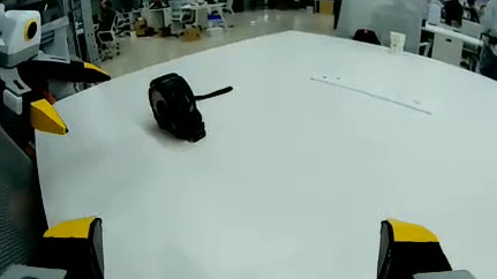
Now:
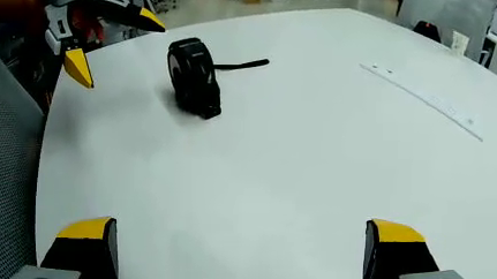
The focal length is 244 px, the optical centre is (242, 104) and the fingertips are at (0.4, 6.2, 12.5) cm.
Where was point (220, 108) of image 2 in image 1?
[204, 131]
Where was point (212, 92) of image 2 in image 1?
[196, 119]
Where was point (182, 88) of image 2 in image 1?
[167, 119]
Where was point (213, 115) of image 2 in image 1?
[200, 138]
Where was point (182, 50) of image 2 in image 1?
[165, 84]
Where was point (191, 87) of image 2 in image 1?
[176, 116]
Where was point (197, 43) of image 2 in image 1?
[176, 77]
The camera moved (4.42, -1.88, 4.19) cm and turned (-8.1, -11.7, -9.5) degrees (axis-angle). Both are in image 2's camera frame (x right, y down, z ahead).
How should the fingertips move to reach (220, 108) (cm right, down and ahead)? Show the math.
Same point in image 1: (204, 131)
Lens distortion: small
Corrected for the turn = (204, 131) rotated by (8.1, 11.7, 9.5) degrees = (253, 94)
Parallax in x = 253 − 220 = 33 px
Pixels from centre = 253 − 242 = 11 px
Depth = (focal length × move right − pixels from centre × move ahead) / parallax = (244 × 4.42 − 11 × 4.19) / 33 = (1078.48 − 46.09) / 33 = 1032.39 / 33 = 31.3 cm
Right of the camera = (x − centre x) × depth / focal length = (220 − 242) × 31.3 / 244 = -2.8 cm
Down from the camera = (y − centre y) × depth / focal length = (108 − 104) × 31.3 / 244 = 0.5 cm
From the fingertips = (right, down, depth) − fingertips = (-2.8, 0.5, 31.3) − (0.4, 6.2, 12.5) = (-3.2, -5.7, 18.8) cm
Between the fingers? no
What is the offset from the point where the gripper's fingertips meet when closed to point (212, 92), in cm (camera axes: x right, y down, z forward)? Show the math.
Same point in image 1: (196, 119)
Lens distortion: small
Corrected for the turn = (196, 119) rotated by (8.1, 11.7, 9.5) degrees = (247, 81)
Parallax in x = 247 − 212 = 35 px
Pixels from centre = 247 − 242 = 5 px
Depth = (focal length × move right − pixels from centre × move ahead) / parallax = (244 × 4.42 − 5 × 4.19) / 35 = (1078.48 − 20.95) / 35 = 1057.53 / 35 = 30.2 cm
Right of the camera = (x − centre x) × depth / focal length = (212 − 242) × 30.2 / 244 = -3.7 cm
Down from the camera = (y − centre y) × depth / focal length = (92 − 104) × 30.2 / 244 = -1.5 cm
From the fingertips = (right, down, depth) − fingertips = (-3.7, -1.5, 30.2) − (0.4, 6.2, 12.5) = (-4.1, -7.7, 17.7) cm
Between the fingers? no
